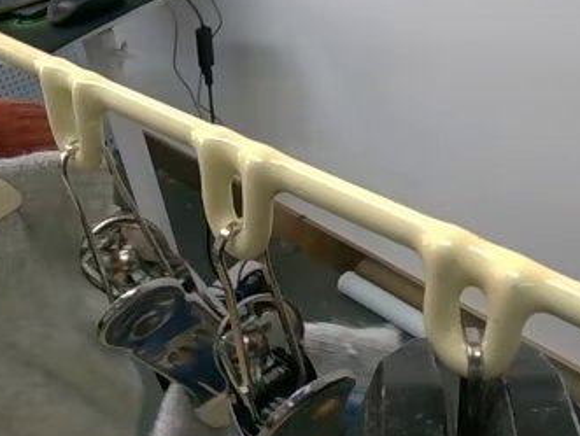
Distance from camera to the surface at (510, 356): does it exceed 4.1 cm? yes
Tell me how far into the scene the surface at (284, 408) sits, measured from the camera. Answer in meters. It's 0.112 m away.
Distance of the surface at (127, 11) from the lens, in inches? It's about 41.4 in away.
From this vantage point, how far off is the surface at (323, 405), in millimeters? It's roughly 113 mm from the lens.
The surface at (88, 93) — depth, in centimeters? 13.1 cm, roughly.
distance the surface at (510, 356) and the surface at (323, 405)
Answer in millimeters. Somewhere around 45 mm.
